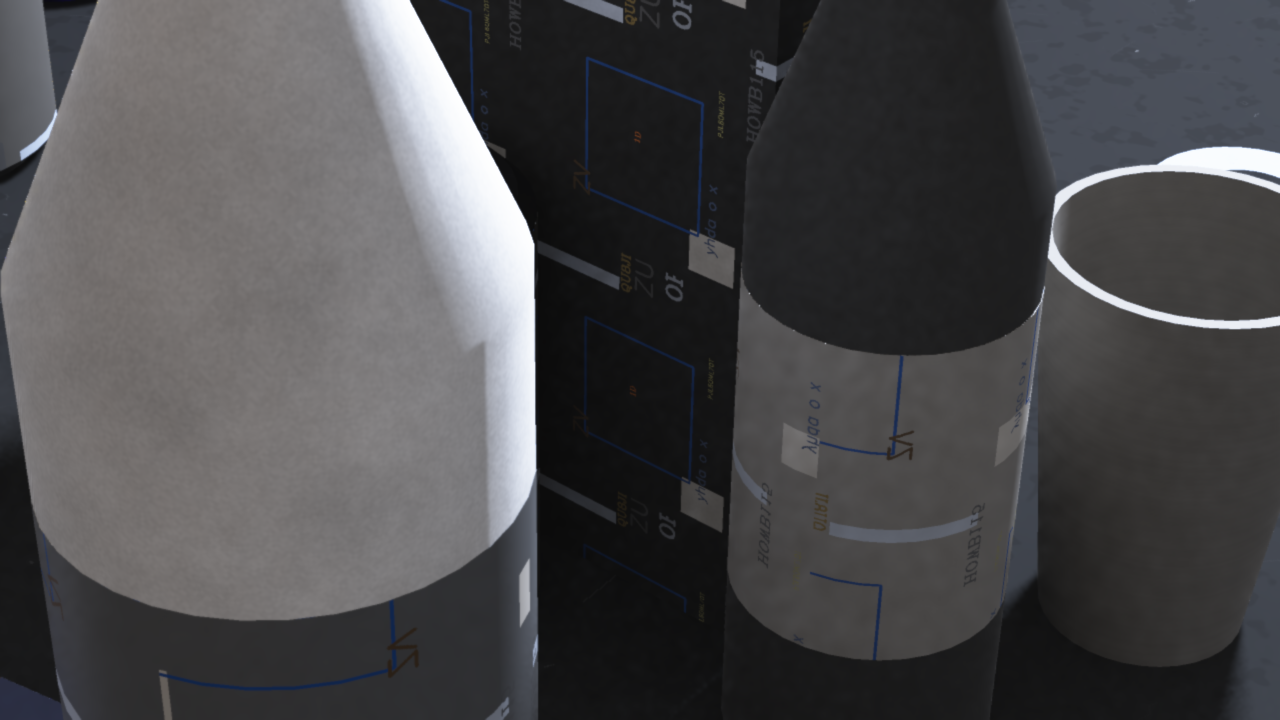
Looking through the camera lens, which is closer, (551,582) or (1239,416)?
(1239,416)

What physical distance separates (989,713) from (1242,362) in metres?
0.097

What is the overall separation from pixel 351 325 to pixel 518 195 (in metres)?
0.202

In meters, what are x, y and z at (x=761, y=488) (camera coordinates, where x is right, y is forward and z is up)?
(0.025, 0.499, -0.026)

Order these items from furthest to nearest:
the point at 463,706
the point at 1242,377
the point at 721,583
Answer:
the point at 721,583, the point at 1242,377, the point at 463,706

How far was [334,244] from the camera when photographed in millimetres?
322

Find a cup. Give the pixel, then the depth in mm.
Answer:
(1158, 409), 521 mm

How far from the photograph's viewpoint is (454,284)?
0.334 metres

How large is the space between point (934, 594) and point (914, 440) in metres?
0.040

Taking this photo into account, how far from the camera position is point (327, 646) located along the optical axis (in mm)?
347

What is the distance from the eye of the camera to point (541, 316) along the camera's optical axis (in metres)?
0.569

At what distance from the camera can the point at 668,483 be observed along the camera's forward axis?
1.851ft

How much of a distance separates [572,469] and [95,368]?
0.265 meters

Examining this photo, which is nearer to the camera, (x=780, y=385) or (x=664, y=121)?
(x=780, y=385)

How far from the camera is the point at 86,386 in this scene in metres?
0.329

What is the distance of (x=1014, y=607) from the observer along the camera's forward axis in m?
0.585

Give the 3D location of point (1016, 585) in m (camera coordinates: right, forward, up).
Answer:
(0.090, 0.592, -0.054)

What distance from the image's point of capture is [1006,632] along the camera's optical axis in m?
0.577
